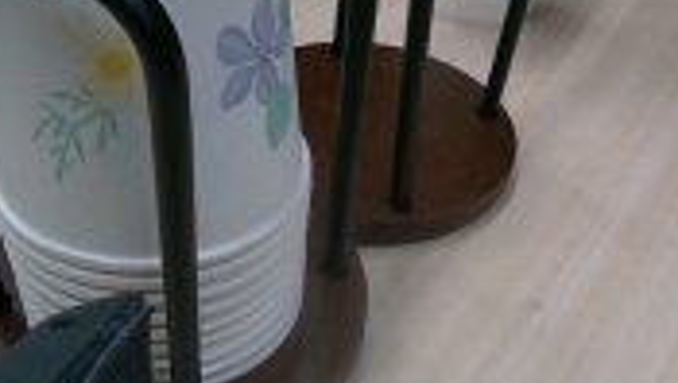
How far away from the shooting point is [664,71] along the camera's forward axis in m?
0.37

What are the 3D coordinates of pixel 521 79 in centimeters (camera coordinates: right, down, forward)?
(7.6, -4.6, 35.4)

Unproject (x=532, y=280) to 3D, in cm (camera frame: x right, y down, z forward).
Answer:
(6.1, 2.8, 26.1)

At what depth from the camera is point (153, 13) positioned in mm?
123

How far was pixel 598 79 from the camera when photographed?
35.9 cm

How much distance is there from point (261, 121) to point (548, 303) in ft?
0.40

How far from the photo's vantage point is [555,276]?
0.861ft

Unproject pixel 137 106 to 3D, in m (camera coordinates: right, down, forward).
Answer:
(-0.036, -0.015, 0.156)

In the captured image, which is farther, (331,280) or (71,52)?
(331,280)

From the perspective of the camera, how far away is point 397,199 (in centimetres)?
26.2

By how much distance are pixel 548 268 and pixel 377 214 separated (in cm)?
5.8

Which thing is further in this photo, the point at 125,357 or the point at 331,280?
the point at 331,280

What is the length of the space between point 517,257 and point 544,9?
178 millimetres

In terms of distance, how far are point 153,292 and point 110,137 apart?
0.122 ft

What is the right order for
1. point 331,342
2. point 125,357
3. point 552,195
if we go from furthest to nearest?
point 552,195 > point 331,342 > point 125,357

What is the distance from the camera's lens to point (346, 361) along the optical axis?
0.22m

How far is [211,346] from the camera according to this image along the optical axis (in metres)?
0.19

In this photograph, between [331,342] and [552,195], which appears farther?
[552,195]

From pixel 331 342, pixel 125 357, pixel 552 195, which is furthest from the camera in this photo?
pixel 552 195

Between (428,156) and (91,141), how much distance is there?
0.490 feet

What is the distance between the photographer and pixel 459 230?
0.906 feet

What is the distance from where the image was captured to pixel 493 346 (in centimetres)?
23.8

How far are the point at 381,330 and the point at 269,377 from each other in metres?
0.04
